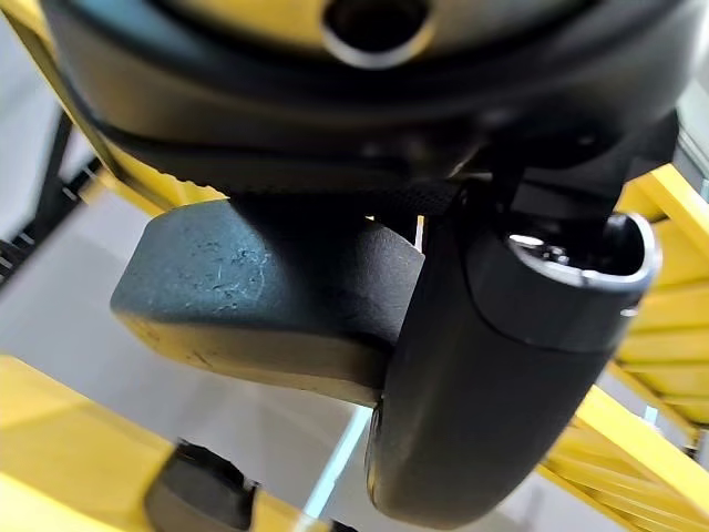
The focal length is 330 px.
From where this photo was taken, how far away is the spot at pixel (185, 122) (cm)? 5.3
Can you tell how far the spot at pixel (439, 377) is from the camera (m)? 0.068
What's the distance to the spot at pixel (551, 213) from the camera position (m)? 0.058
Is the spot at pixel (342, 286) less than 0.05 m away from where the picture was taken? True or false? false
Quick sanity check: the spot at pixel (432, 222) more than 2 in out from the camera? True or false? true
